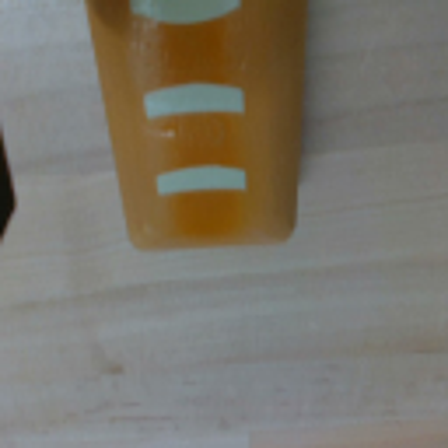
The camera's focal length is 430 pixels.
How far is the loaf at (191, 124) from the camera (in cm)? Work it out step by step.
True size ~ 4.3 cm
Opposite edges: (110, 124), (299, 124)
Size in the image = 299 - 110 = 189 px
Distance = focal length * true size / size in the image = 430 * 4.3 / 189 = 9.8 cm
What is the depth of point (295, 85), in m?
0.10
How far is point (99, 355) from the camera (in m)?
0.17
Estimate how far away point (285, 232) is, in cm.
11.3
